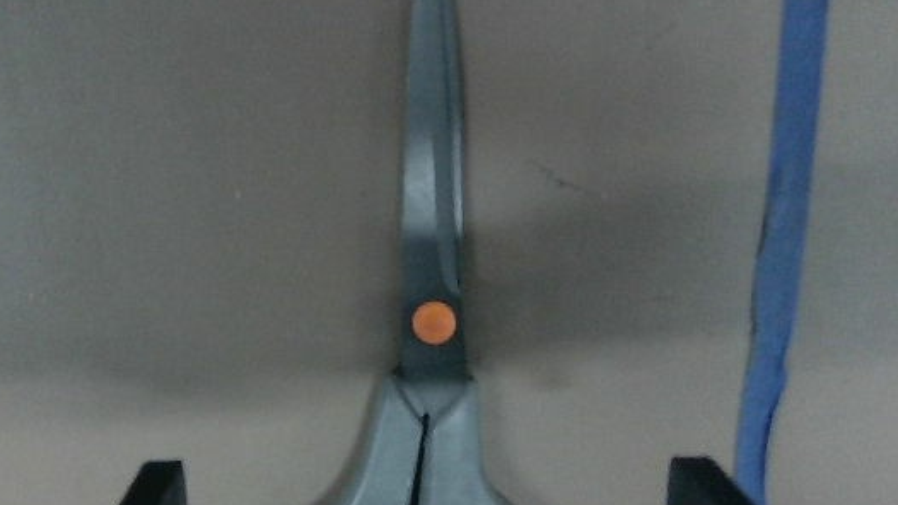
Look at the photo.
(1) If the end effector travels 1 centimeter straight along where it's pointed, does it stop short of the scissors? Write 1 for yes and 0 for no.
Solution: 1
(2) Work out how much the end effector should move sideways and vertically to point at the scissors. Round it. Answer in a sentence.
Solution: Getting the TCP in line with the scissors takes 0 centimeters right and 2 centimeters up.
